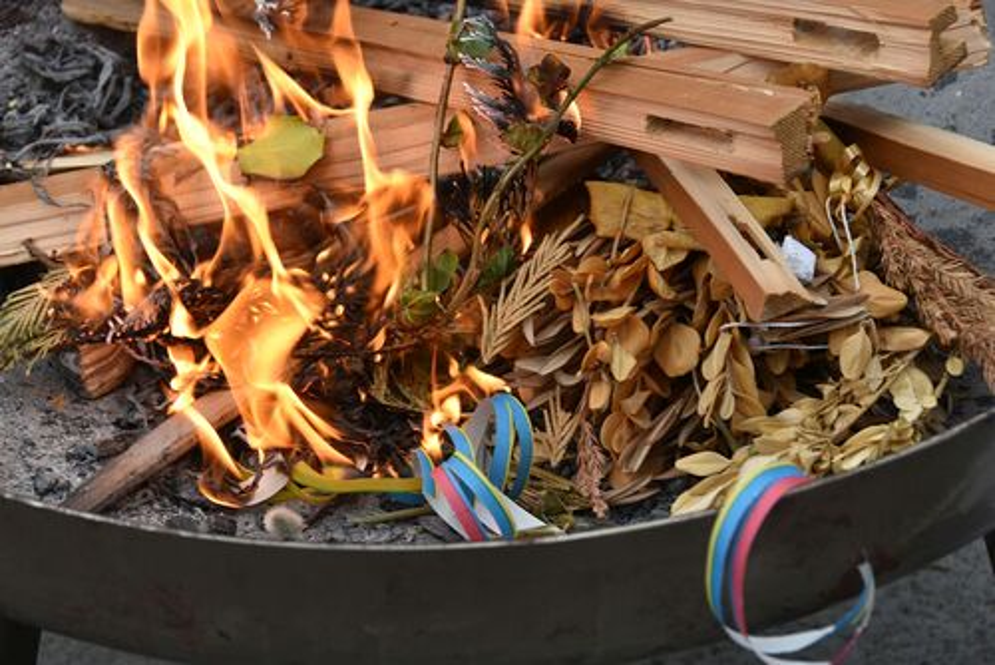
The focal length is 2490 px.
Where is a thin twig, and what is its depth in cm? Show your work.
Position in the image: (536, 154)
Edges: (448, 309), (657, 18)
Span in the image = √((657 − 448)² + (309 − 18)²) = 358 px
Actual span ≈ 23.9 cm
Distance from the camera = focal length × actual span ÷ span in the image = 2490 × 23.9 ÷ 358 = 166.2 cm
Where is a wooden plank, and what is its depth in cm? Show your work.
Position in the image: (729, 237)
Edges: (647, 154), (793, 309)
Span in the image = √((793 − 647)² + (309 − 154)²) = 213 px
Actual span ≈ 13.7 cm
Distance from the camera = focal length × actual span ÷ span in the image = 2490 × 13.7 ÷ 213 = 160.2 cm
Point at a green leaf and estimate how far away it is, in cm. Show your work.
Position in the image: (283, 150)
Edges: (239, 164), (323, 136)
Span in the image = √((323 − 239)² + (164 − 136)²) = 89 px
Actual span ≈ 6.1 cm
Distance from the camera = focal length × actual span ÷ span in the image = 2490 × 6.1 ÷ 89 = 170.7 cm
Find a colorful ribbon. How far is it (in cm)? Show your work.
Position in the image: (458, 476)
Edges: (289, 492), (530, 466)
Span in the image = √((530 − 289)² + (492 − 466)²) = 242 px
Actual span ≈ 15.7 cm
Distance from the camera = focal length × actual span ÷ span in the image = 2490 × 15.7 ÷ 242 = 161.5 cm
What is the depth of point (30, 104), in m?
1.946
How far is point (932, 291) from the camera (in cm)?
165.3
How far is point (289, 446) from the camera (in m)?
1.695
